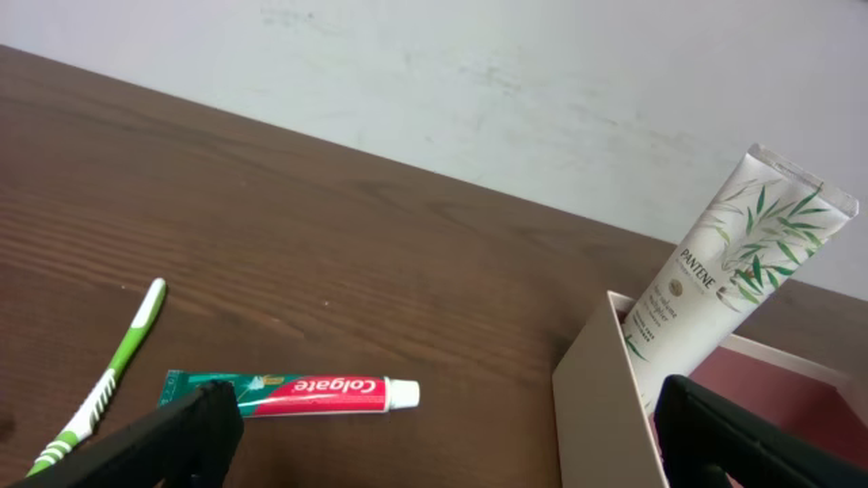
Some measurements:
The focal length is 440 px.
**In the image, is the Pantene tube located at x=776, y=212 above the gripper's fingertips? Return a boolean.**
True

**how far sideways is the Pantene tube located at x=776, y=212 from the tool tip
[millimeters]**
166 millimeters right

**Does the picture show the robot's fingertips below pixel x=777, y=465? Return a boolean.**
False

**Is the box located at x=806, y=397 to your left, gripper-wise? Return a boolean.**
False

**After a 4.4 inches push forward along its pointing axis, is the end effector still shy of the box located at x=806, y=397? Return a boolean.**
True

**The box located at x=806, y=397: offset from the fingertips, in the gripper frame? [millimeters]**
280 millimeters right, 177 millimeters down, 176 millimeters forward

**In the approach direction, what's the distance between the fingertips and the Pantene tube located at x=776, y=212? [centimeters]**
12.8 centimeters

